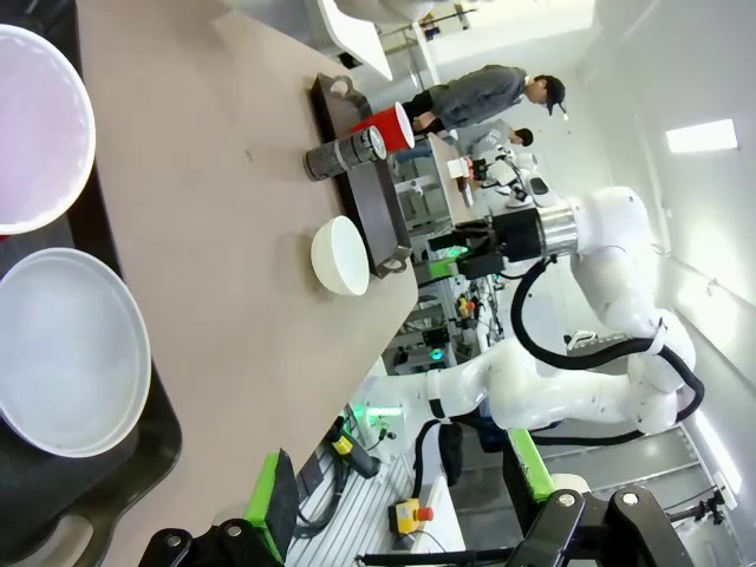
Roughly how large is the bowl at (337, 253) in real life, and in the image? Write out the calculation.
Physical size ≈ 10.2 cm
Opposite edges: (329, 222), (349, 294)
Apparent size = √((349 - 329)² + (294 - 222)²) = 75 px
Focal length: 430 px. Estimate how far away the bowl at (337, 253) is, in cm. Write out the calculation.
Depth = focal length · physical size / apparent size = 430 · 10.2 / 75 = 58.5 cm
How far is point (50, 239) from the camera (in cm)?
24.0
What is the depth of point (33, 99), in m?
0.16
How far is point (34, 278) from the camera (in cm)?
21.3
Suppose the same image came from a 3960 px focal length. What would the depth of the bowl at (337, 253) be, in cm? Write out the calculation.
Depth = focal length · physical size / apparent size = 3960 · 10.2 / 75 = 538.6 cm
